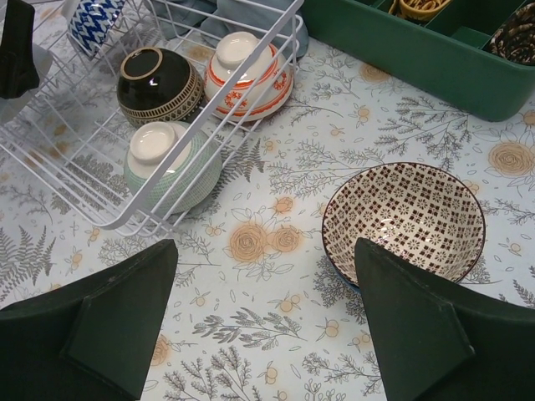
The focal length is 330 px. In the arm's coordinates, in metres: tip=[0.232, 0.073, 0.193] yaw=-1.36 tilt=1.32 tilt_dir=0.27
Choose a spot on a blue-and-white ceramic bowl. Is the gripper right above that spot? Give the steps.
Blue-and-white ceramic bowl: pixel (92, 18)
Going straight down, the gripper lands at: (311, 305)
Gap right in the image: about -0.256 m
Gap up in the image: about 0.354 m
Image right, in the arm's axes = (cos(yaw), sin(yaw)) = (cos(-1.36), sin(-1.36)) = (0.209, -0.978)
Image up, in the arm's axes = (-sin(yaw), cos(yaw)) = (0.978, 0.209)
Move = gap right * image right + gap up * image up = -0.256 * (0.209, -0.978) + 0.354 * (0.978, 0.209) = (0.293, 0.324) m
Target = tip + move = (0.232, 0.073) + (0.293, 0.324) = (0.525, 0.397) m
Length of the move = sqrt(0.293^2 + 0.324^2) = 0.437 m
Lined up (within 0.02 m)? 0.437 >= 0.02, so no
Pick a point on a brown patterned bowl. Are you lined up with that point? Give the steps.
Brown patterned bowl: pixel (411, 208)
Going straight down, the gripper lands at: (311, 305)
Gap right in the image: about 0.098 m
Gap up in the image: about 0.076 m
Image right, in the arm's axes = (cos(yaw), sin(yaw)) = (cos(-1.36), sin(-1.36)) = (0.209, -0.978)
Image up, in the arm's axes = (-sin(yaw), cos(yaw)) = (0.978, 0.209)
Move = gap right * image right + gap up * image up = 0.098 * (0.209, -0.978) + 0.076 * (0.978, 0.209) = (0.095, -0.080) m
Target = tip + move = (0.232, 0.073) + (0.095, -0.080) = (0.327, -0.007) m
Length of the move = sqrt(0.095^2 + (-0.080)^2) = 0.124 m
Lined up (within 0.02 m)? 0.124 >= 0.02, so no
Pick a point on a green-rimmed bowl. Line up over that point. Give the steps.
Green-rimmed bowl: pixel (153, 141)
Going straight down, the gripper lands at: (311, 305)
Gap right in the image: about -0.141 m
Gap up in the image: about 0.152 m
Image right, in the arm's axes = (cos(yaw), sin(yaw)) = (cos(-1.36), sin(-1.36)) = (0.209, -0.978)
Image up, in the arm's axes = (-sin(yaw), cos(yaw)) = (0.978, 0.209)
Move = gap right * image right + gap up * image up = -0.141 * (0.209, -0.978) + 0.152 * (0.978, 0.209) = (0.119, 0.170) m
Target = tip + move = (0.232, 0.073) + (0.119, 0.170) = (0.351, 0.243) m
Length of the move = sqrt(0.119^2 + 0.170^2) = 0.208 m
Lined up before moving (within 0.02 m)? 0.208 >= 0.02, so no
